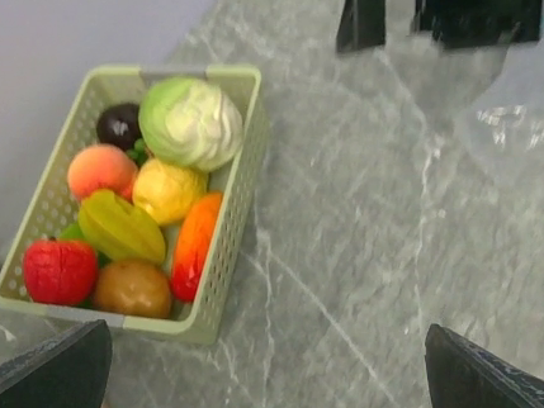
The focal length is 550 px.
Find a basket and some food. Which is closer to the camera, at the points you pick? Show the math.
Basket: pixel (117, 84), depth ≈ 61.9 cm
Food: pixel (198, 227), depth ≈ 53.0 cm
Depths: 53.0 < 61.9
Closer to the camera: food
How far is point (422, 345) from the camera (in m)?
0.500
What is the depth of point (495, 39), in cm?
35.3
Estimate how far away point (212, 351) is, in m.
0.537
